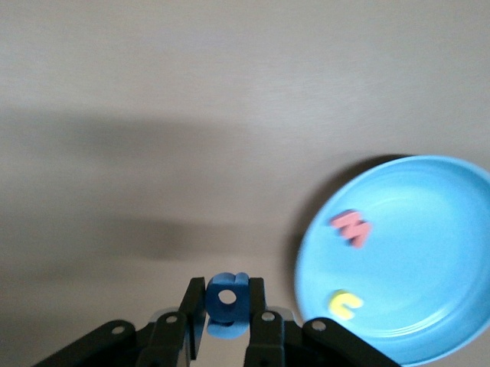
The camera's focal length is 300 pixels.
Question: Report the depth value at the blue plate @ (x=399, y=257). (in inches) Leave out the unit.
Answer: 10.6

